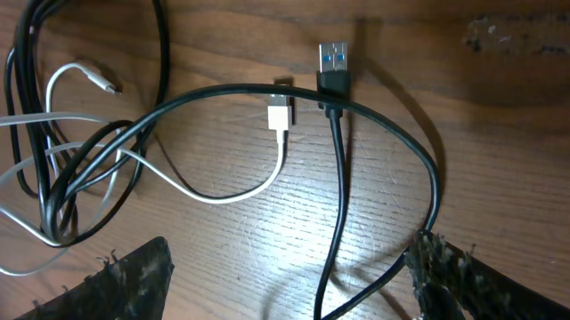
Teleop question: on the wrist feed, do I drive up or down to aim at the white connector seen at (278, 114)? Up
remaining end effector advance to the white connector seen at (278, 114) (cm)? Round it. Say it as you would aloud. Nine centimetres
